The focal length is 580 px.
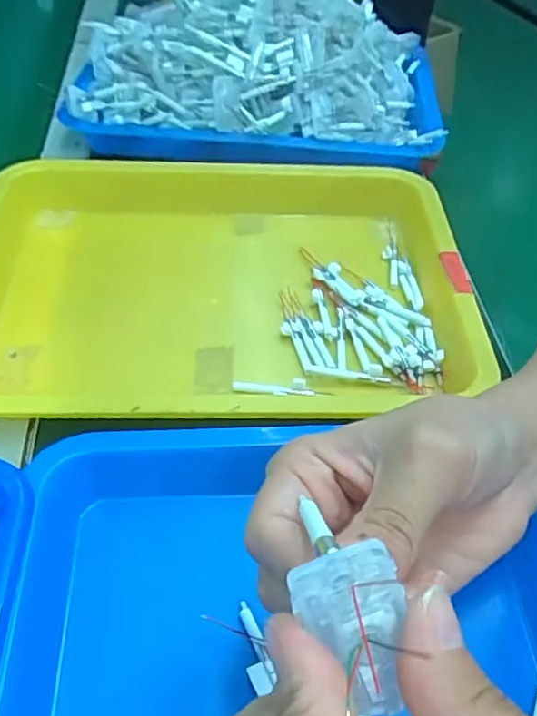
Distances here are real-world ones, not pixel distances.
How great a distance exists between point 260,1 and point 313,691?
0.579 meters

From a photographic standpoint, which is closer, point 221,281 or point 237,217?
point 221,281

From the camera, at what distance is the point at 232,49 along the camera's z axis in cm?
55.5

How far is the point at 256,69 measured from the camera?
0.551 metres

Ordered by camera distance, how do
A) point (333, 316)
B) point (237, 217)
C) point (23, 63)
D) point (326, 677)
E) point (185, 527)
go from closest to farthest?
point (326, 677) → point (185, 527) → point (333, 316) → point (237, 217) → point (23, 63)

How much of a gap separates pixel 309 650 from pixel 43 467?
8.83 inches

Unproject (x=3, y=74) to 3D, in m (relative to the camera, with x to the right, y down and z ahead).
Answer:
(-0.403, -0.408, 1.043)

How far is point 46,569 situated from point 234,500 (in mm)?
101

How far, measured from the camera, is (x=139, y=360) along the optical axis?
1.304 feet

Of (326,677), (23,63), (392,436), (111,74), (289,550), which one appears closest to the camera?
(326,677)

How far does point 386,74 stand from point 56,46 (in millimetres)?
659

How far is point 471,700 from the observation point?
9.1 cm

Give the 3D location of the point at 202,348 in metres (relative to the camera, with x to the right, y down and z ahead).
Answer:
(-0.043, -0.002, 0.397)

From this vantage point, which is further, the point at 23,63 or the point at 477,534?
the point at 23,63

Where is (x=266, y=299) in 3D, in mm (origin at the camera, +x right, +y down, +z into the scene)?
(-1, -36, 434)

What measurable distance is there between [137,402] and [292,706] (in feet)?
0.788

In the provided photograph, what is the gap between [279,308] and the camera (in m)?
0.425

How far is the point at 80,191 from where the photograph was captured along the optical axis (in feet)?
1.651

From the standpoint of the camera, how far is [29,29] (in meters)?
1.038

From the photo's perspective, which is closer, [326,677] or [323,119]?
[326,677]

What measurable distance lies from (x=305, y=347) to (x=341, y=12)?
1.130 ft

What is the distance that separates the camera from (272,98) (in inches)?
21.81

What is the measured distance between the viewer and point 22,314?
0.409 meters
